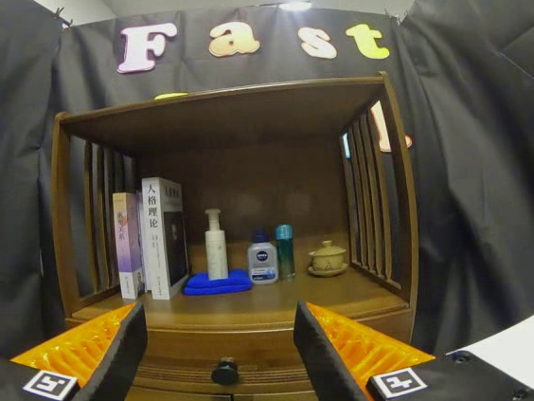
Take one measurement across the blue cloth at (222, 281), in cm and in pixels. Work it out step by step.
Physical size ≈ 12.8 cm
Opposite edges: (186, 285), (249, 279)
Size in pixels = √((249 − 186)² + (285 − 279)²) = 63 px
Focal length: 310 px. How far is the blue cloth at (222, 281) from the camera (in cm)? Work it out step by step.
Distance from the camera = focal length × physical size ÷ size in pixels = 310 × 12.8 ÷ 63 = 63.0 cm
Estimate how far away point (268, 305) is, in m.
0.49
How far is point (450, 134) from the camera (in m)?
1.11
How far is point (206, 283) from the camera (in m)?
0.59
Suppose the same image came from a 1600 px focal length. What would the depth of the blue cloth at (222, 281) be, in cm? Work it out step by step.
Distance from the camera = focal length × physical size ÷ size in pixels = 1600 × 12.8 ÷ 63 = 325.1 cm
